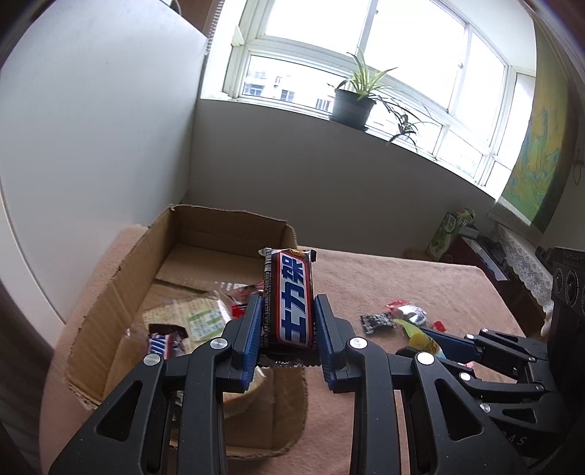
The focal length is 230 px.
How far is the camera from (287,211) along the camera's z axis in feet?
2.598

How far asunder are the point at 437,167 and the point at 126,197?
1.013 meters

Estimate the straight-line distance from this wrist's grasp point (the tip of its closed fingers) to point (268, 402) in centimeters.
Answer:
10.5

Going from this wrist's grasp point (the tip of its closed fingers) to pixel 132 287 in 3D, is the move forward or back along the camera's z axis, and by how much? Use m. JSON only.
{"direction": "forward", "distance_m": 0.053}

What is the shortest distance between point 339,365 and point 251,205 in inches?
28.66

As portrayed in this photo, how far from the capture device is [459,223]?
792 mm

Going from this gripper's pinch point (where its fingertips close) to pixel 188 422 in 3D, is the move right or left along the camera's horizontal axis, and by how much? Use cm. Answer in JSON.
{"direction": "left", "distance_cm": 2.6}

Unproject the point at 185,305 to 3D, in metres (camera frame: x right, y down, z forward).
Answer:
(-0.091, 0.056, 0.180)

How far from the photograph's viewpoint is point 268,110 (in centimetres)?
58.6

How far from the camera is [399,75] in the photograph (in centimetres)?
111.1

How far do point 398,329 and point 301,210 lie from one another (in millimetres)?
592

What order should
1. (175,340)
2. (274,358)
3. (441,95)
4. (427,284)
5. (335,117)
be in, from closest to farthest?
(274,358), (175,340), (427,284), (335,117), (441,95)

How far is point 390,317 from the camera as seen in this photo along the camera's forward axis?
268mm

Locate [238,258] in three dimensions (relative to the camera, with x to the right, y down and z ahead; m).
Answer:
(-0.068, 0.022, 0.299)

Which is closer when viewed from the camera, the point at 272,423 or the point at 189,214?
the point at 272,423

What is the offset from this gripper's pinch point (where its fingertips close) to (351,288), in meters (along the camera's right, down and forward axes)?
(0.090, 0.031, 0.177)

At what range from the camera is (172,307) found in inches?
6.85

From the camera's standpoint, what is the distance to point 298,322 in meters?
0.108

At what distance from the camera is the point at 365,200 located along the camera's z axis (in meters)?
0.799

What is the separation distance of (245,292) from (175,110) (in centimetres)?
47.0

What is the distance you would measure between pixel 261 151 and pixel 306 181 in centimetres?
18.1

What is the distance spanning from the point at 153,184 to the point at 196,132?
28.8 centimetres

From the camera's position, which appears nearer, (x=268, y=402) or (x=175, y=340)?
(x=175, y=340)

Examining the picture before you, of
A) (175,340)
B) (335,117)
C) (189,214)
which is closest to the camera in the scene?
(175,340)

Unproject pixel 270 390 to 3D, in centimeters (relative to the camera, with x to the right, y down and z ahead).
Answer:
(-1.6, 12.9, 16.5)

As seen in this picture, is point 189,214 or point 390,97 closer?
point 189,214

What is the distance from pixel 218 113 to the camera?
57.1 centimetres
